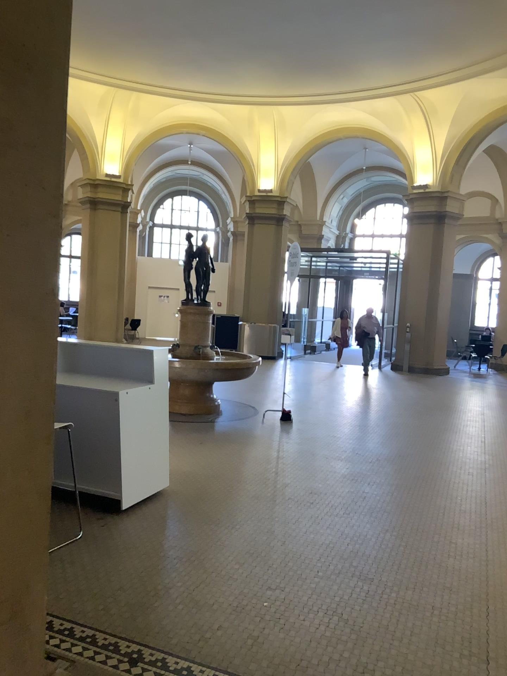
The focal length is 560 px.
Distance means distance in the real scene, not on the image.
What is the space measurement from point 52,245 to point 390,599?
2.62 meters

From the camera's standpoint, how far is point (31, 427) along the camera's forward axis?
160 cm

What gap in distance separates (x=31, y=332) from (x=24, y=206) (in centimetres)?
35

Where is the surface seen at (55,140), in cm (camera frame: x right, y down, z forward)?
(-56, -54, 159)

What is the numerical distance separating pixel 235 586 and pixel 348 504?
1.62m

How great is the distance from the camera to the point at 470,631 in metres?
2.84

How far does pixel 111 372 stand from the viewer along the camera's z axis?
475 cm

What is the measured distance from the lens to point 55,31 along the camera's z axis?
1.60m

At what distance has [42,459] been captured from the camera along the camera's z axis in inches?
64.6

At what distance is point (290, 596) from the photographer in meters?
3.04

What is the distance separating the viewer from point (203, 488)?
464 centimetres

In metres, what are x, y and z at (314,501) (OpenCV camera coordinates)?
(0.49, 1.36, 4.48)

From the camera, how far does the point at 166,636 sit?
2.63 metres

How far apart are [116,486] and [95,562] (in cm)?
86

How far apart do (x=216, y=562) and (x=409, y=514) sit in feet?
5.67

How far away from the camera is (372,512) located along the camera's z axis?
14.3ft

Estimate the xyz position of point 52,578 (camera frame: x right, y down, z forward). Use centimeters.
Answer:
(-109, 135, 308)

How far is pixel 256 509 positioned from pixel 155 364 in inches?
57.2
